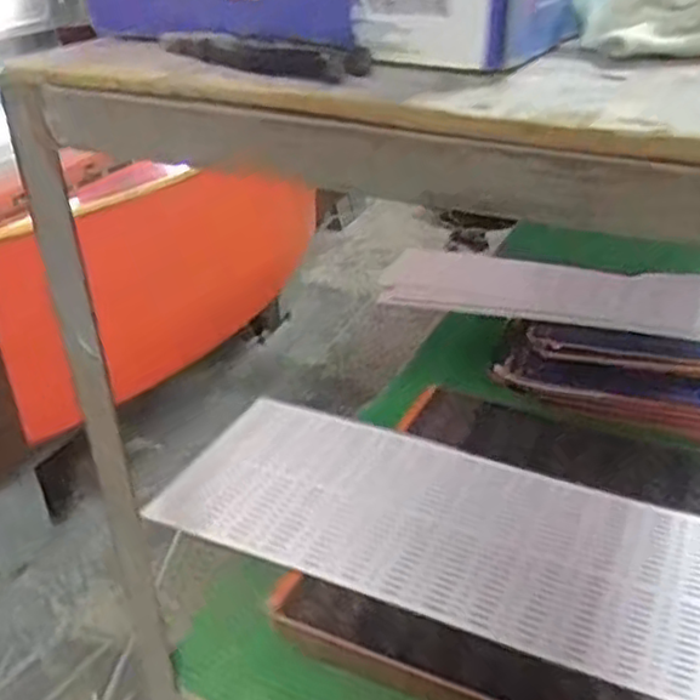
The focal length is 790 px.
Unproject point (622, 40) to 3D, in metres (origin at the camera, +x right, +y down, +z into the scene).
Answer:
(0.163, -0.185, 0.474)

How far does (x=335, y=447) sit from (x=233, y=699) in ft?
1.258

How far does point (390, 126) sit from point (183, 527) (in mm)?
690

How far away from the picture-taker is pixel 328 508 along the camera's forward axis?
3.310 ft

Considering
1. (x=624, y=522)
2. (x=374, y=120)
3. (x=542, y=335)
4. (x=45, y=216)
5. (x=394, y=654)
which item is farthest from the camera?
(x=542, y=335)

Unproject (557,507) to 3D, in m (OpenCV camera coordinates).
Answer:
(0.259, 0.197, 0.974)

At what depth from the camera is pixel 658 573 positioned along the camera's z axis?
87.9 centimetres

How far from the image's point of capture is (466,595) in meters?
0.900

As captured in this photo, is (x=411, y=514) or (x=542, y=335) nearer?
(x=411, y=514)

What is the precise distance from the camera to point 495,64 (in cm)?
44.4

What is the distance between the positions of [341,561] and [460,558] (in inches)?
5.56

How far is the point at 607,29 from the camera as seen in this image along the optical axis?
500 millimetres

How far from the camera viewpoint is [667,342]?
4.087ft

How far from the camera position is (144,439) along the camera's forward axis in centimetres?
249.2

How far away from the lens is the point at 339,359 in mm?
2808

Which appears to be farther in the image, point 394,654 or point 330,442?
point 330,442

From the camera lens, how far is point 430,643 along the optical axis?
831 millimetres

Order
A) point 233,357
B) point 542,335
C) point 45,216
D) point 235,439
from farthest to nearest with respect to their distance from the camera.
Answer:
point 233,357
point 542,335
point 235,439
point 45,216

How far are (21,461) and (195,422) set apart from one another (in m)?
0.877

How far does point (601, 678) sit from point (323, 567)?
32.5 cm

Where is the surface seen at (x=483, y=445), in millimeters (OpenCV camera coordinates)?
(199, 143, 1170)

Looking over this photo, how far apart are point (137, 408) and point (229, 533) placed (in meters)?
1.574
